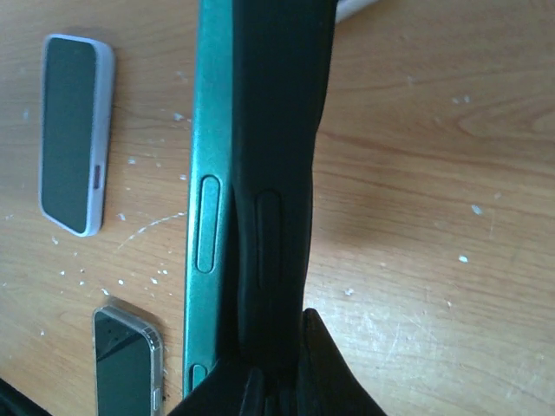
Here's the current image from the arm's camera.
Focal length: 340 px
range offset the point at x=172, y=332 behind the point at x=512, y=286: 0.111 meters.
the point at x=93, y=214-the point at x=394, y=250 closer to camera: The point at x=394, y=250.
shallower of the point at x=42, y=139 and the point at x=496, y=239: The point at x=496, y=239.
